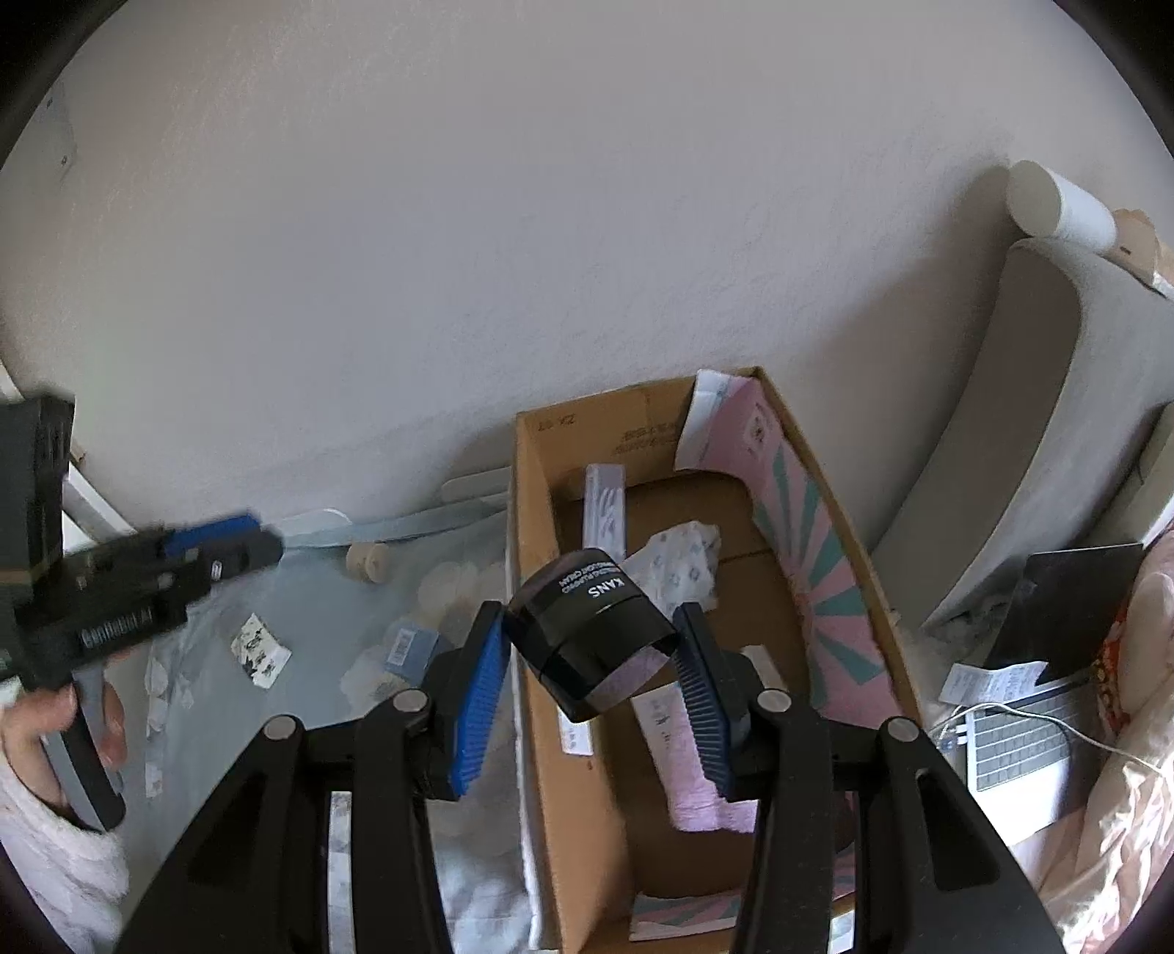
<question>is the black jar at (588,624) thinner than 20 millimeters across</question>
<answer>no</answer>
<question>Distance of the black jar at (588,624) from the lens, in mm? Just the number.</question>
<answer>97</answer>
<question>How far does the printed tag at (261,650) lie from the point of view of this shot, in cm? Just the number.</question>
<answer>29.8</answer>
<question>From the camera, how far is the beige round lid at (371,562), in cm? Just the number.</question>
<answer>34.9</answer>
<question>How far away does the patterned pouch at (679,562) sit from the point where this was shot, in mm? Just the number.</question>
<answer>268</answer>
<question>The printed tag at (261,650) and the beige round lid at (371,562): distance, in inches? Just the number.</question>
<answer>5.3</answer>
